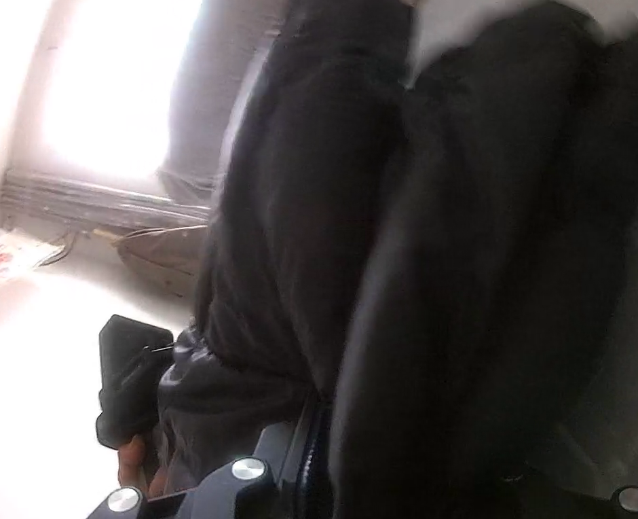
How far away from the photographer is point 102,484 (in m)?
1.16

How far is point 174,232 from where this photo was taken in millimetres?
2452

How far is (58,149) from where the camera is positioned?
246.4 cm

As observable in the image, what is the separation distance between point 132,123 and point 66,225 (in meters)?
0.84

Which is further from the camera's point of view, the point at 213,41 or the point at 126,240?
the point at 126,240

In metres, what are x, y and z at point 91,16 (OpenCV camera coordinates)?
(-1.660, -1.702, 2.258)

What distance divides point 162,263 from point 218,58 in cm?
184.9

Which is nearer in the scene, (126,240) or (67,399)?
(67,399)

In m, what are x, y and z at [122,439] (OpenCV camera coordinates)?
(-0.184, 0.157, 0.325)

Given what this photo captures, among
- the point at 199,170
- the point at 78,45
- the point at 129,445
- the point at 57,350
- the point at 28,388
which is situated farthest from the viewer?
the point at 78,45

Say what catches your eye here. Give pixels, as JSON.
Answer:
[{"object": "bright window", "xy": [119, 51]}]

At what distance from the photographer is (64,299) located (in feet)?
6.74

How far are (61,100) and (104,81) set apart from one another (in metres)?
0.37

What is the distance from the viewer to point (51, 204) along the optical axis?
2.52m

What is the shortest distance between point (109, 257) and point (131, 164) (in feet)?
2.10

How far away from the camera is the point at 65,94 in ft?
7.80

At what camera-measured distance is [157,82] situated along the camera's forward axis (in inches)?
95.66

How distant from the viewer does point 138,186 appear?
2599mm
